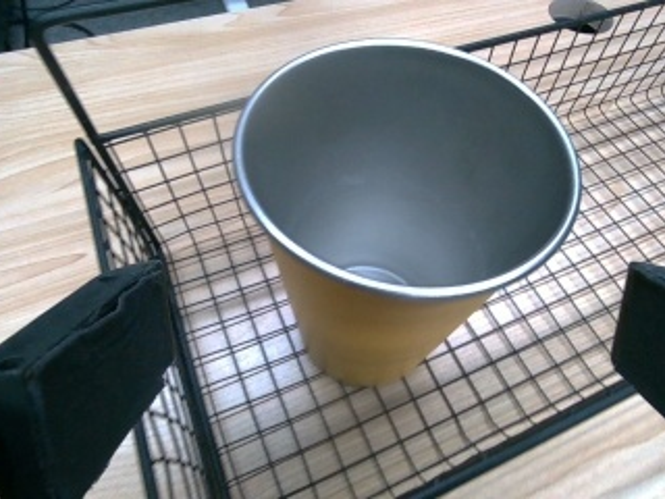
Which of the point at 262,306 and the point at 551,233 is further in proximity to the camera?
the point at 262,306

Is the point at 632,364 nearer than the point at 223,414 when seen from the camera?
Yes

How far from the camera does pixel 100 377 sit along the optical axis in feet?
0.215

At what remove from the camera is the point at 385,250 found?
0.207 meters

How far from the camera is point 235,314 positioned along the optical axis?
8.17 inches

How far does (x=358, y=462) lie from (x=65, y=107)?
0.262m

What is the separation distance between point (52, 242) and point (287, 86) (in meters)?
0.167

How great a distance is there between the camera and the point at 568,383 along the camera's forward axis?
0.194 m

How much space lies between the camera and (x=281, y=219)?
5.89 inches

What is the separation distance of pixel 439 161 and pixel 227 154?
0.470 ft

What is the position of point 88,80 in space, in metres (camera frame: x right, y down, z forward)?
(-0.155, -0.108, 0.289)

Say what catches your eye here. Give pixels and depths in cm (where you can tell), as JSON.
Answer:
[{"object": "cup", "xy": [393, 312], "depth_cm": 9.9}, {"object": "basket", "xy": [154, 258]}]

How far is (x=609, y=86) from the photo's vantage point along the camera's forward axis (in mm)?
297

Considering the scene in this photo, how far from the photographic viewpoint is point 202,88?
0.939ft

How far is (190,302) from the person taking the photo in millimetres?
211

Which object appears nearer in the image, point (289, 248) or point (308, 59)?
point (289, 248)

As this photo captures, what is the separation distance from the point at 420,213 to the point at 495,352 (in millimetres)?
75

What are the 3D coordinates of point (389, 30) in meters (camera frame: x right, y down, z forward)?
(0.041, -0.157, 0.322)
